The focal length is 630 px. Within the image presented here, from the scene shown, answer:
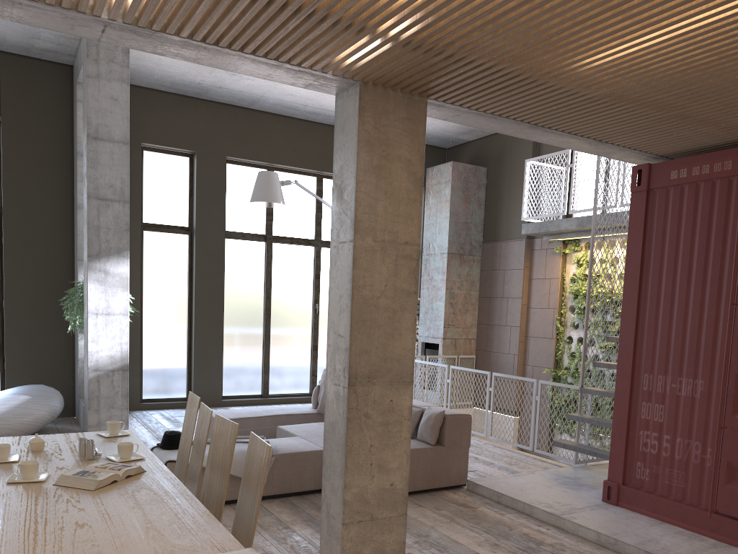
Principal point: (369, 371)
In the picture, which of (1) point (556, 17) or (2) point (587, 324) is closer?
(1) point (556, 17)

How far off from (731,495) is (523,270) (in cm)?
668

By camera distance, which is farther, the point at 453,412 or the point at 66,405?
the point at 66,405

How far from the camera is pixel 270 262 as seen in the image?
11.4 metres

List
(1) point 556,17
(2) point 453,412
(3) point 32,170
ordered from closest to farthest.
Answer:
(1) point 556,17 → (2) point 453,412 → (3) point 32,170

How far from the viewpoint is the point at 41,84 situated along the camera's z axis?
29.3 ft

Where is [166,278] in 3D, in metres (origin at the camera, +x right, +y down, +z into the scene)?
(-3.38, -1.58, 10.58)

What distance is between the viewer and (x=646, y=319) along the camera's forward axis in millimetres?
5615

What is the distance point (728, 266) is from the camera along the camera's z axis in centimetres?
497

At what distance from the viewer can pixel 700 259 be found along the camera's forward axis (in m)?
5.17

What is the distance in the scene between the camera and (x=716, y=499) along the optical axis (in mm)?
5092

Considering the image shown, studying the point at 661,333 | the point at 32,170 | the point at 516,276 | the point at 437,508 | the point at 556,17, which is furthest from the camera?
the point at 516,276

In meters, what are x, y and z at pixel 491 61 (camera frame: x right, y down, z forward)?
(0.70, -1.76, 3.59)

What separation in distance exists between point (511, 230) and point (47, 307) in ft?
25.3

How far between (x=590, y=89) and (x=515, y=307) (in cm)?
739

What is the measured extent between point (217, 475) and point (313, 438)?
123 inches

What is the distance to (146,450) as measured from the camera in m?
4.03

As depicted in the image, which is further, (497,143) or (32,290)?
(497,143)

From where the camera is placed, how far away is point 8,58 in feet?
28.5

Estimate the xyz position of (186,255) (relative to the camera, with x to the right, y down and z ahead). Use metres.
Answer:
(-3.09, -1.97, 10.70)

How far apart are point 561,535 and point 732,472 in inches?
55.7

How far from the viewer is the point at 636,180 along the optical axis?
5627 millimetres

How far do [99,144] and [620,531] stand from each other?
289 inches
